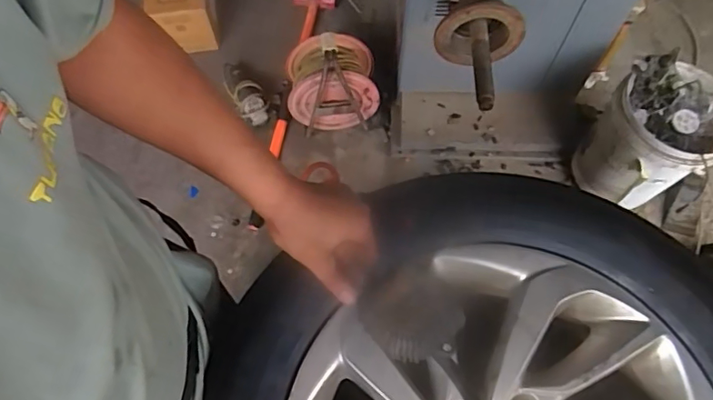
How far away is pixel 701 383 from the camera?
1.869 ft

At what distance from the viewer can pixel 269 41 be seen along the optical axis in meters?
1.78

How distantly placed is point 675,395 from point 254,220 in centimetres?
120.2

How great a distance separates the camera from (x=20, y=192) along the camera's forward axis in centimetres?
25.5

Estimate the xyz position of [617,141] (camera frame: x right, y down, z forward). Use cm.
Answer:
(68.7, -15.4, 141.3)

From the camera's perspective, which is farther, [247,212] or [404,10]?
[247,212]

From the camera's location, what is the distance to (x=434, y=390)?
1.838 feet

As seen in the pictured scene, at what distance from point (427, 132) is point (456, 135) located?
94mm

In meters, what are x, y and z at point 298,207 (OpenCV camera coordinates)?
(-0.057, 0.008, 0.531)

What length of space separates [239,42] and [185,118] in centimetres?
145.9

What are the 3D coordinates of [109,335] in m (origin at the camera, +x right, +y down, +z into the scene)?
(-0.151, 0.083, 0.326)

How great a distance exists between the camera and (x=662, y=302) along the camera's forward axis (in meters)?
0.59

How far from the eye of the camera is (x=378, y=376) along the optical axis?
1.880ft

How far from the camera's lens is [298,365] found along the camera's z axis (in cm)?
57.5

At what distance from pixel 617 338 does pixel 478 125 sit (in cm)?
111.7

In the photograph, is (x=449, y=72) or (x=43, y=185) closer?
(x=43, y=185)

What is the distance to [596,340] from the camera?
613mm

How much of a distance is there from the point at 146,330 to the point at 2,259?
0.14 metres

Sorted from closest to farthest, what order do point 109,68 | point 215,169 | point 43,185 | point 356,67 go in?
point 43,185
point 109,68
point 215,169
point 356,67

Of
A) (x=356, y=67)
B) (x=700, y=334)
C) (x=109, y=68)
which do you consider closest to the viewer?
(x=109, y=68)

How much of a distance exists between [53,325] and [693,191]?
1704 millimetres

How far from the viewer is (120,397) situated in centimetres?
34.1

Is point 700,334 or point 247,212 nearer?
point 700,334
